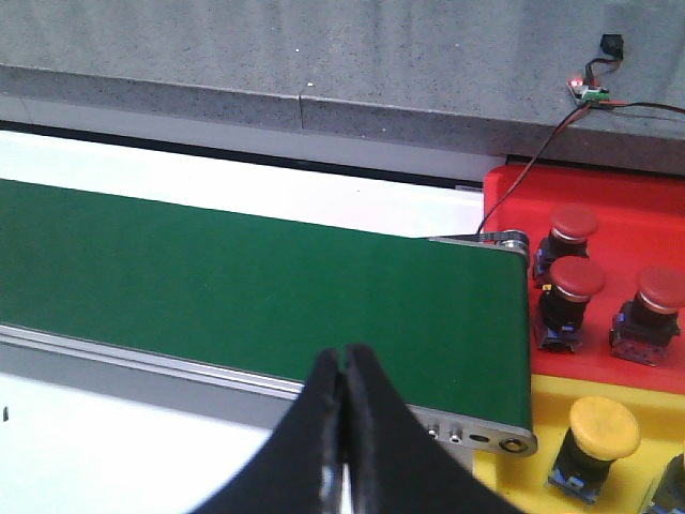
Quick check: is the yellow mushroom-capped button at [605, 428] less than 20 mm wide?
no

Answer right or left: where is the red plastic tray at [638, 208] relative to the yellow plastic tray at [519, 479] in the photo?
right

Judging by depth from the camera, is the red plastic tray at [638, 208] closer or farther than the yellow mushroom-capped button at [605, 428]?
farther

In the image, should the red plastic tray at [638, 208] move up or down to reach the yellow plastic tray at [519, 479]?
down

